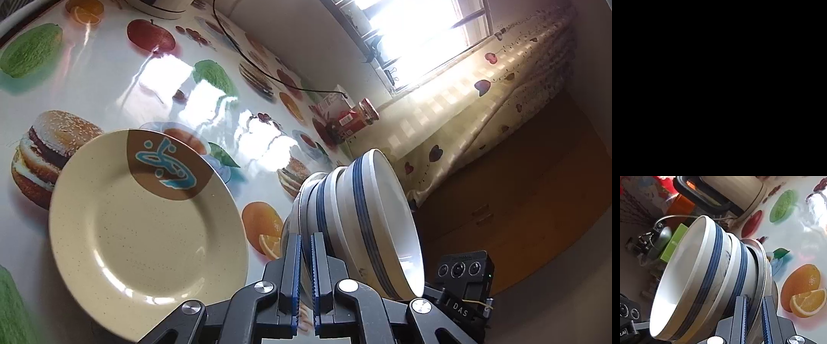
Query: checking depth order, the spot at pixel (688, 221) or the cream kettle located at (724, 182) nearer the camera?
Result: cream kettle located at (724, 182)
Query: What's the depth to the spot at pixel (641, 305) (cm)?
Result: 115.1
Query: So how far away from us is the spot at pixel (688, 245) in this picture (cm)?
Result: 19.9
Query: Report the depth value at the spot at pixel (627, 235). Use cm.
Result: 119.9
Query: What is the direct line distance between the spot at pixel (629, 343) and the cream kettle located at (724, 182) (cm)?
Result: 45.1
